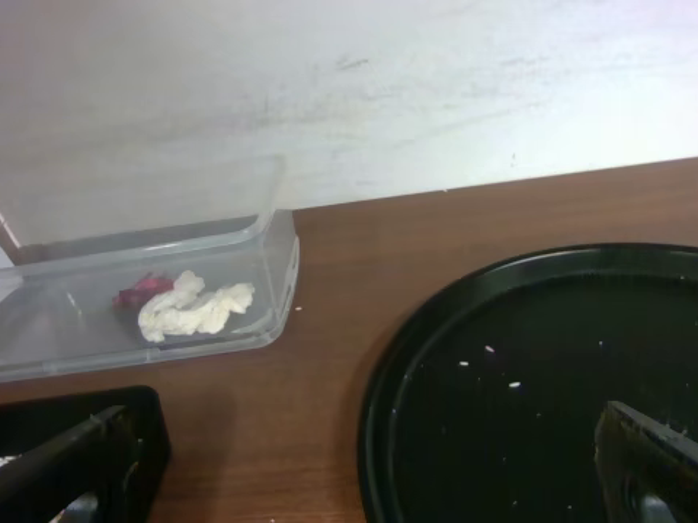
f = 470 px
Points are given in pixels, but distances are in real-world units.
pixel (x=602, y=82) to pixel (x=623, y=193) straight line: 13.2 centimetres.
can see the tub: Yes.
